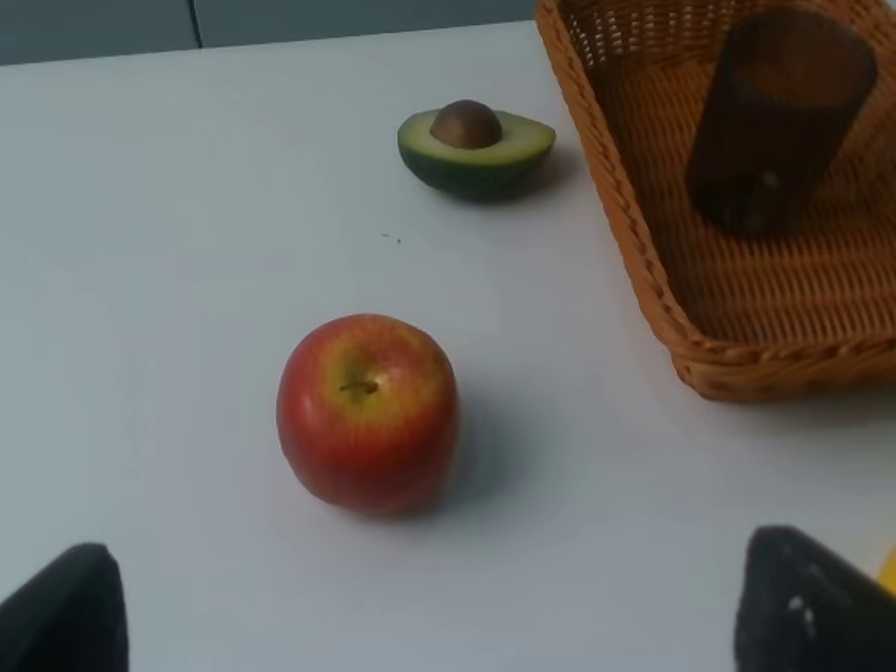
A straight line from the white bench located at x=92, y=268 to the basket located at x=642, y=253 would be 27.9 cm long.
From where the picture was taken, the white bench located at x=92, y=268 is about 50.1 cm away.
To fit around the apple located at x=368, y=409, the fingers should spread 7.3 cm.
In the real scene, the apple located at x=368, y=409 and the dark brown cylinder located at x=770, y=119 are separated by 22.5 cm, point to point.
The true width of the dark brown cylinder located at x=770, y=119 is 6.5 cm.
